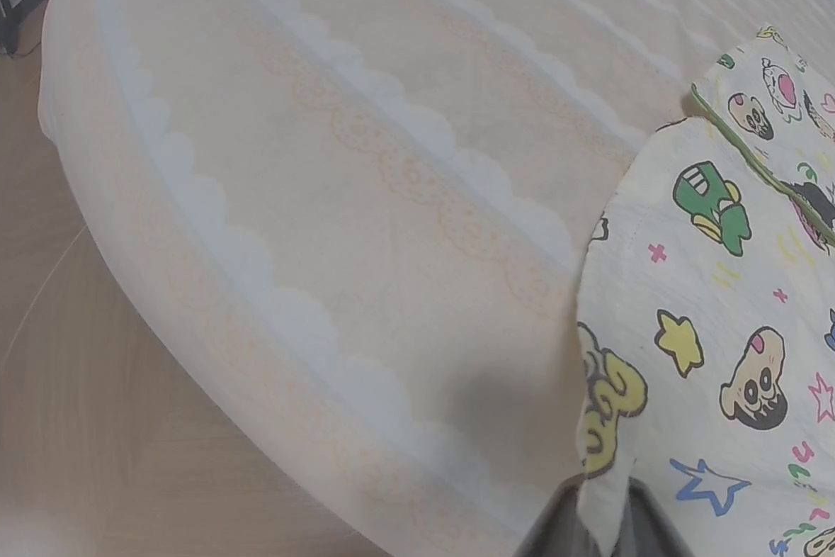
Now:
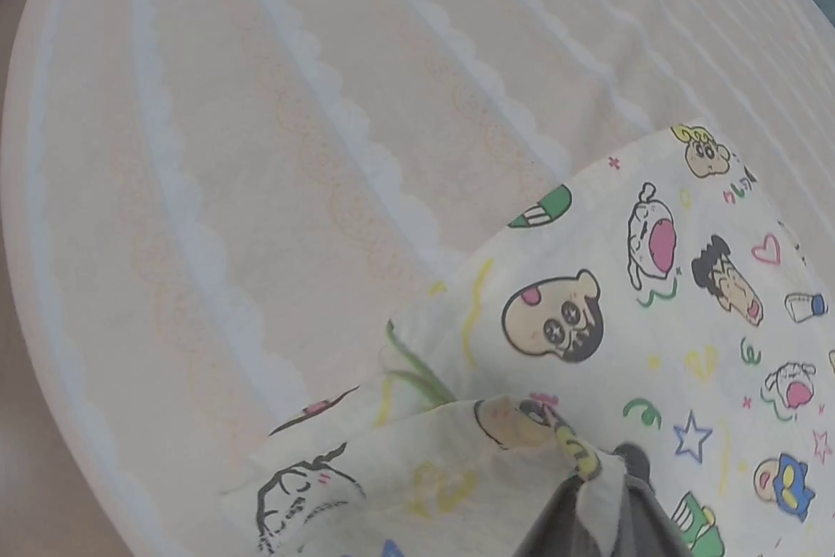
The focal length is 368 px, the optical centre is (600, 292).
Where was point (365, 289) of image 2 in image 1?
[588, 154]
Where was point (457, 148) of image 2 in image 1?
[607, 62]
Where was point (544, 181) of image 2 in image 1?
[673, 86]
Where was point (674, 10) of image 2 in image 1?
out of view
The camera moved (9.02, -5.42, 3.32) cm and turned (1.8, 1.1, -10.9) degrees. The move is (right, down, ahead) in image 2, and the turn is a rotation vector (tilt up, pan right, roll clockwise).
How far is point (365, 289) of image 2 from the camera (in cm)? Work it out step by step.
Match in image 1: (588, 154)
Lens distortion: too large to triangulate
Estimated depth ≈ 12.3 cm
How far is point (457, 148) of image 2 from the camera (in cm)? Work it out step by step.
Match in image 1: (607, 62)
Lens distortion: too large to triangulate
Estimated depth ≈ 15.8 cm
